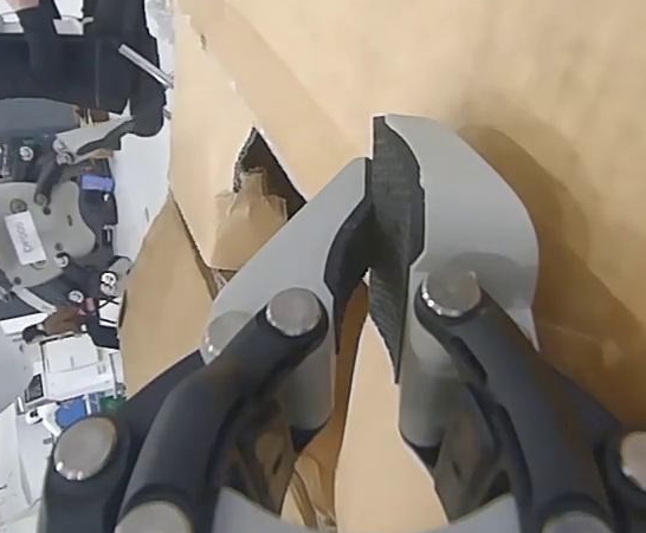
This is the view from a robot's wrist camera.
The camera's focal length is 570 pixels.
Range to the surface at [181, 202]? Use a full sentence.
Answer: In this image, the depth of the surface at [181, 202] is roughly 35.3 centimeters.
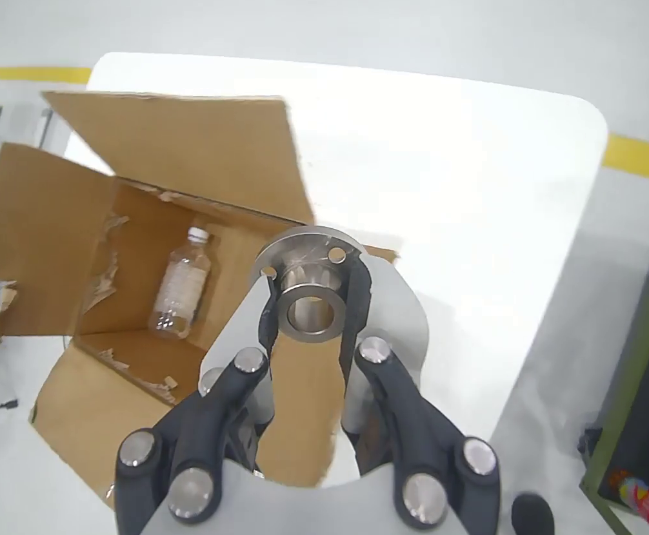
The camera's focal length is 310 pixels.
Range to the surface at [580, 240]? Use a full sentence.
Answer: In this image, the depth of the surface at [580, 240] is roughly 86.8 centimeters.
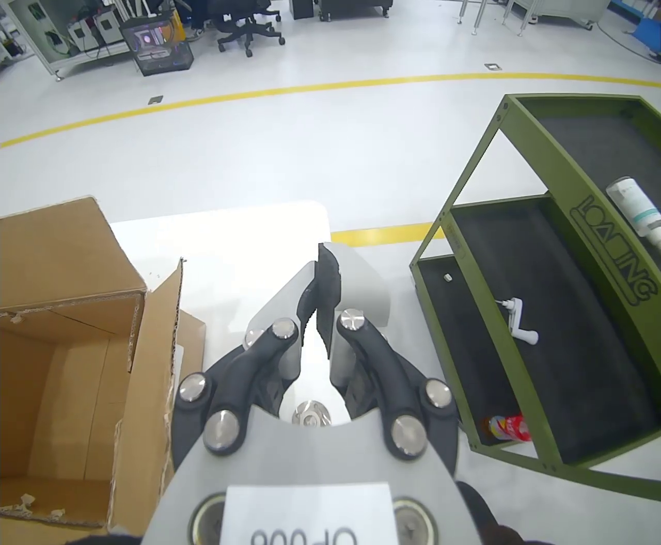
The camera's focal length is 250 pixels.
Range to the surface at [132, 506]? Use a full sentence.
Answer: In this image, the depth of the surface at [132, 506] is roughly 18.5 centimeters.
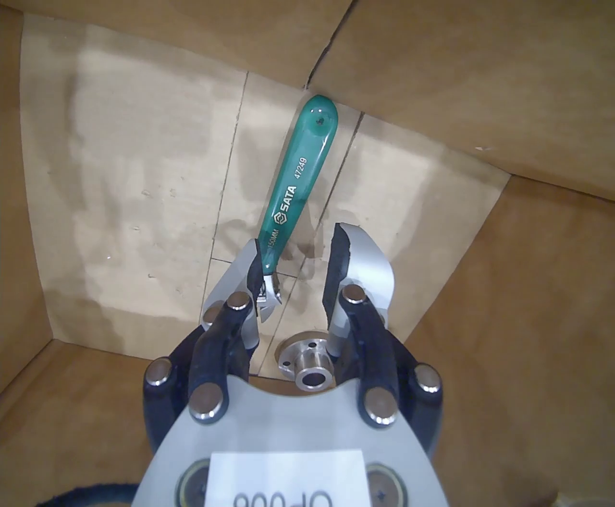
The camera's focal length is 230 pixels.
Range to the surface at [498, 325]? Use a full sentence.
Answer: In this image, the depth of the surface at [498, 325] is roughly 12.6 centimeters.
